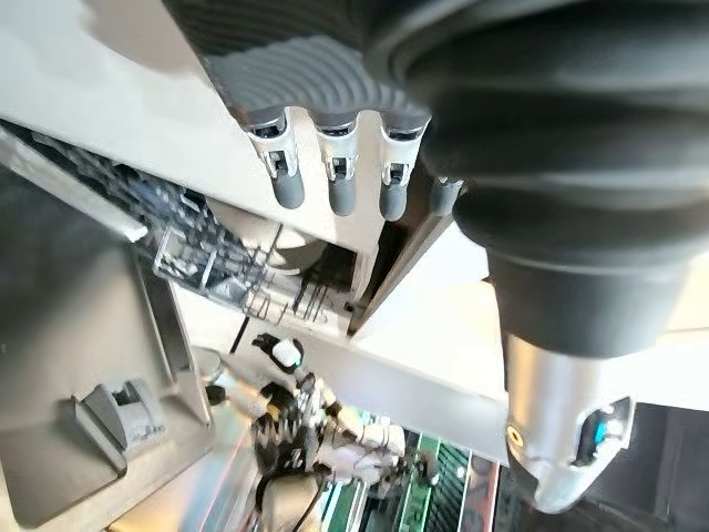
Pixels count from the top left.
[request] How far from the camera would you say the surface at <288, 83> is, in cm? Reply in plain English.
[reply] Along the camera's viewing axis, the surface at <288, 83> is 10.0cm out.
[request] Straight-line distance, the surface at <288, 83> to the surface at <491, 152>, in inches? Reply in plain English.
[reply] Measured point to point, the surface at <288, 83> and the surface at <491, 152> are 2.5in apart.
